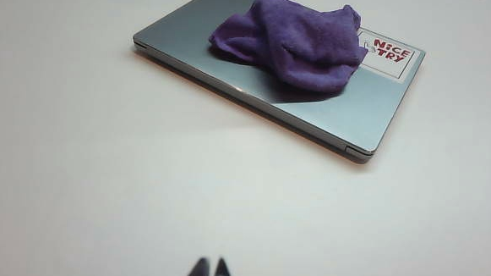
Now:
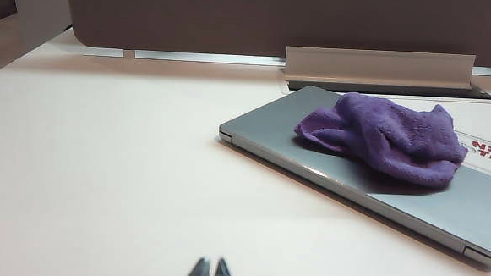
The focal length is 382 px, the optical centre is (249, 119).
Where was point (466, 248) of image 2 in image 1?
[347, 147]
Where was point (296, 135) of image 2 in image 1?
[211, 45]
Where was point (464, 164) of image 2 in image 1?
[361, 66]
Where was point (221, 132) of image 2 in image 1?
[136, 43]
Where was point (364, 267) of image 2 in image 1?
[264, 169]
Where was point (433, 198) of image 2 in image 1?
[327, 103]
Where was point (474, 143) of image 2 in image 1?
[376, 41]
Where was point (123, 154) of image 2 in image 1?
[35, 73]
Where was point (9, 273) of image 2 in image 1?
out of view
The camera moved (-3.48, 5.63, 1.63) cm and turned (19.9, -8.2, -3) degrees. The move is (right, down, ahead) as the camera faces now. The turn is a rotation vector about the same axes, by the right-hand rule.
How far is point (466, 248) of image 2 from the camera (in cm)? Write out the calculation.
Same point in image 1: (347, 147)
Lens distortion: small
With the camera's turn undone = (347, 147) rotated by (-19.9, 8.2, 3) degrees = (416, 303)
Shift in y = 303 − 248 = 55 px
Pixels from centre = 303 − 119 = 184 px
Depth = (focal length × move down − pixels from centre × move ahead) ÷ shift = (382 × 5.63 − 184 × 1.63) ÷ 55 = (2150.66 − 299.92) ÷ 55 = 1850.74 ÷ 55 = 33.6 cm
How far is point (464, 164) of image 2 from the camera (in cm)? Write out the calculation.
Same point in image 1: (361, 66)
Lens distortion: small
With the camera's turn undone = (361, 66) rotated by (-19.9, 8.2, 3) degrees = (425, 209)
Shift in y = 209 − 164 = 45 px
Pixels from centre = 209 − 119 = 90 px
Depth = (focal length × move down − pixels from centre × move ahead) ÷ shift = (382 × 5.63 − 90 × 1.63) ÷ 45 = (2150.66 − 146.7) ÷ 45 = 2003.96 ÷ 45 = 44.5 cm
